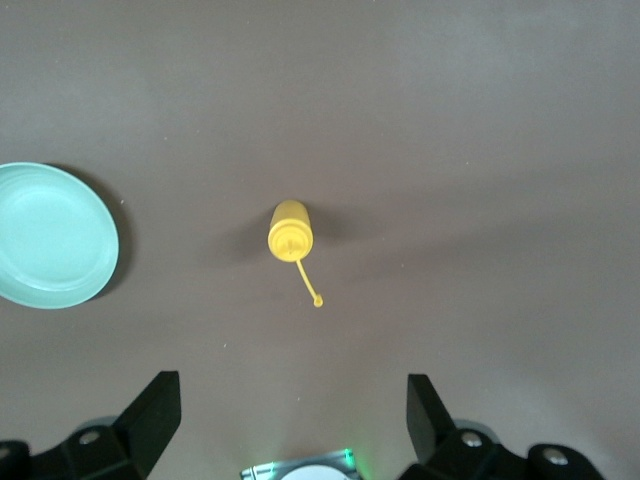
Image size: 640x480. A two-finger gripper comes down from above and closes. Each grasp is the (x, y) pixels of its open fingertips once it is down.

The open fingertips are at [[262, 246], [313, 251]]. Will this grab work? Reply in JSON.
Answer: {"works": true}

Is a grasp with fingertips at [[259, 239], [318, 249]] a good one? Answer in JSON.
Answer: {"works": true}

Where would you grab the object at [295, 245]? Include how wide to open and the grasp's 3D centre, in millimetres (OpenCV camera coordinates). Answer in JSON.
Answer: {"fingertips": [[259, 244], [319, 247]], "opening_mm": 67, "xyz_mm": [-36, 5, 431]}

